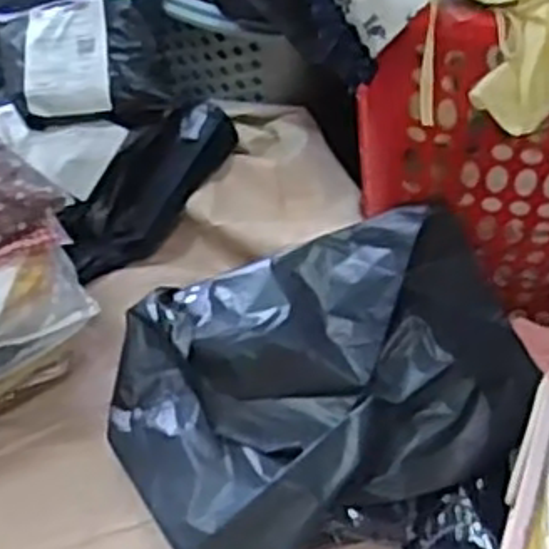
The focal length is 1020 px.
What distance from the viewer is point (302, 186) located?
122.0 cm

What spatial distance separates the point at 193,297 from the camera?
107.9cm

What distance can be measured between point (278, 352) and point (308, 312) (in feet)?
0.174

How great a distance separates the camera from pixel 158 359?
108.8 centimetres

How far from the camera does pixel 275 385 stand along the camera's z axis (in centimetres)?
101.7

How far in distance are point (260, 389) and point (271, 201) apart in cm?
30.0

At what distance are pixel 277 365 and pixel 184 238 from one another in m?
0.292

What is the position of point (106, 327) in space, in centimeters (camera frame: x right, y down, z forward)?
(-19.1, 6.0, 117.2)

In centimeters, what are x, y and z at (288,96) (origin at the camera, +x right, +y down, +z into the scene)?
(1.8, -22.2, 127.5)

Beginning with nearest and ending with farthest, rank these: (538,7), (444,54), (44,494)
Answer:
(538,7), (444,54), (44,494)

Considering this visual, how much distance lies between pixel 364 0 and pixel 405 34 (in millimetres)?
48

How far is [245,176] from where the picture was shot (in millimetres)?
1241

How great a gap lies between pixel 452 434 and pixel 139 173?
20.21 inches

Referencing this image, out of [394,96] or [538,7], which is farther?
[394,96]

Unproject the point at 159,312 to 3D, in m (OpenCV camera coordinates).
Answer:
(-0.117, 0.039, 1.056)

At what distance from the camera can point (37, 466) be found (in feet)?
3.368

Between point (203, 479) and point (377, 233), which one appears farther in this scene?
point (377, 233)

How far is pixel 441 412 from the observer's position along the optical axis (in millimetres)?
987

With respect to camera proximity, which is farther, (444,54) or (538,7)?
(444,54)

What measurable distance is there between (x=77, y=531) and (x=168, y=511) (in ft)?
0.282

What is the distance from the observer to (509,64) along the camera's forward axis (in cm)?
82.3

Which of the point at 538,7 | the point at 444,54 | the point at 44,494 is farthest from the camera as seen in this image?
the point at 44,494

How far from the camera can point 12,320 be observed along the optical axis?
3.216 ft
